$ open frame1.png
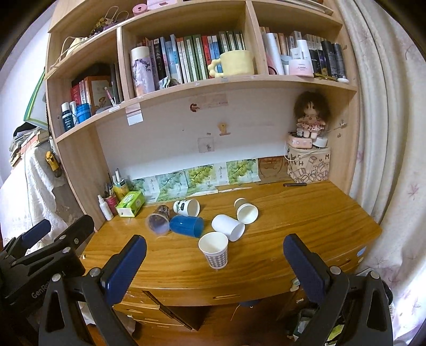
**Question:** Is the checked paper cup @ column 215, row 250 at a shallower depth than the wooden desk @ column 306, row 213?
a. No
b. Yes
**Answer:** b.

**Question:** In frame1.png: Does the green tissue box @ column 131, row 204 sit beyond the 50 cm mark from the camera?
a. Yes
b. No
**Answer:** a.

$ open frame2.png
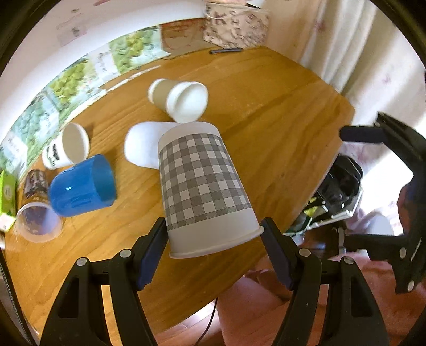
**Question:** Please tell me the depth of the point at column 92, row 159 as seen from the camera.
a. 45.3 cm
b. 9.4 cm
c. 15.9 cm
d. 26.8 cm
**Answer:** c.

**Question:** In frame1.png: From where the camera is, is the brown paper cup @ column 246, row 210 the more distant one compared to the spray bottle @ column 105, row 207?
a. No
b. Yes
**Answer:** a.

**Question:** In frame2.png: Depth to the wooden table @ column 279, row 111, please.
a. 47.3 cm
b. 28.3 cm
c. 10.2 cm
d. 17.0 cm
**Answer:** b.

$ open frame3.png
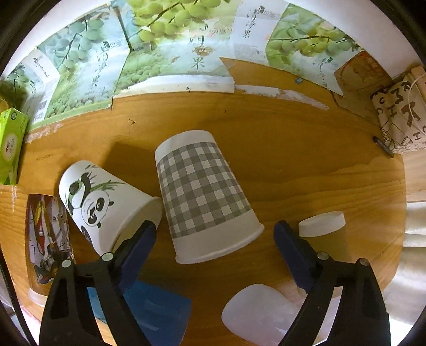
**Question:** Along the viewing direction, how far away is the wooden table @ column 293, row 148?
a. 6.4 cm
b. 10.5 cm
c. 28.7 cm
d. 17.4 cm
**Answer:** d.

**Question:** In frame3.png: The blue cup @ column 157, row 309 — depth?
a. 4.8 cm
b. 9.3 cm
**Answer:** b.

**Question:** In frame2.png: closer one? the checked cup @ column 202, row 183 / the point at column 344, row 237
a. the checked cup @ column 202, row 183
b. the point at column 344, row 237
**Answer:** a.

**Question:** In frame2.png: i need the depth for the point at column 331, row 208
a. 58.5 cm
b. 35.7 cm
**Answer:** a.

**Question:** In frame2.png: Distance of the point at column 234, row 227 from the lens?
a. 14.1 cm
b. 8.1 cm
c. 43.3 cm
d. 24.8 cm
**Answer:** b.

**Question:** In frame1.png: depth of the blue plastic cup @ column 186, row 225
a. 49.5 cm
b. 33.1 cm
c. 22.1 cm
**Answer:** a.

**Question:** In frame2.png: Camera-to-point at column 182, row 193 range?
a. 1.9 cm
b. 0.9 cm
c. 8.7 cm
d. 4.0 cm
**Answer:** c.

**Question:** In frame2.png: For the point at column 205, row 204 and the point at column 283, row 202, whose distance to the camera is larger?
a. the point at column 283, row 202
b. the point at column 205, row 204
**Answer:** a.

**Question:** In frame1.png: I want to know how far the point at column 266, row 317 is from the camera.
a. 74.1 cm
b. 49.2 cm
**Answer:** a.

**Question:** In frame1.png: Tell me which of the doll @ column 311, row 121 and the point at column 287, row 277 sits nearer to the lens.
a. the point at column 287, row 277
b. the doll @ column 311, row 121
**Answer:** a.

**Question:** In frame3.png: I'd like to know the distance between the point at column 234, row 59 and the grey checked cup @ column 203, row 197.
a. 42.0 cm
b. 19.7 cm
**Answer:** b.

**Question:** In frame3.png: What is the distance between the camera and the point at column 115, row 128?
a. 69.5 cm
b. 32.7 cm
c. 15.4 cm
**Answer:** c.

